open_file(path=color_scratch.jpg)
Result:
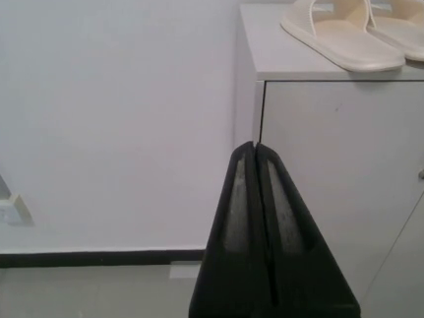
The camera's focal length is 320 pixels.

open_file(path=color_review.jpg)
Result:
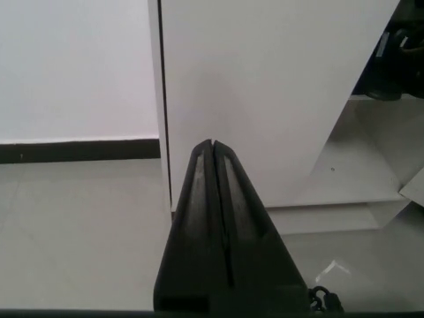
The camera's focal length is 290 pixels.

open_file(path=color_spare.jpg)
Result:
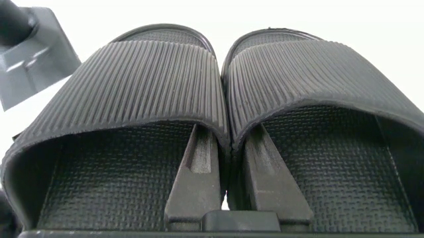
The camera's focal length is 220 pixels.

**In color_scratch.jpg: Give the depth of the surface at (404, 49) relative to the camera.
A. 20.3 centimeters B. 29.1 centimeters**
B

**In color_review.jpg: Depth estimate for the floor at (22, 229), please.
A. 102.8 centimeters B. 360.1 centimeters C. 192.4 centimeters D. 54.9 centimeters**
D

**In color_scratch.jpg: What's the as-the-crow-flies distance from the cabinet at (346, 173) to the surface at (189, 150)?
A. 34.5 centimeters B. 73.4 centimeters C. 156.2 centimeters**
A

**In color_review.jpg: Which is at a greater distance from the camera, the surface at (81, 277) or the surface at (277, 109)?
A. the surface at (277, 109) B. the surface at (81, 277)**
B

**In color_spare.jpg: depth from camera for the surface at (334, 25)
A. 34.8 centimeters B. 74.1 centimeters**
A

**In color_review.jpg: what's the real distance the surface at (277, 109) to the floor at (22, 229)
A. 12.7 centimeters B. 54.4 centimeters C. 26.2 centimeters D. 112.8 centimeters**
B

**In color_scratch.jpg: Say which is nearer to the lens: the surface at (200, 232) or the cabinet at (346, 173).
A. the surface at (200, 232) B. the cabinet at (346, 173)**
B

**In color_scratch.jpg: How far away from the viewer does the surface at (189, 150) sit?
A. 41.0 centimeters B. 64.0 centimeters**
B

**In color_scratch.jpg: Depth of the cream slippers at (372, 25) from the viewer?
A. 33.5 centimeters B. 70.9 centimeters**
A

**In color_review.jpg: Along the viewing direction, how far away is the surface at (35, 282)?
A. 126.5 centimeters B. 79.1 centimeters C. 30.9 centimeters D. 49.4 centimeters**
D

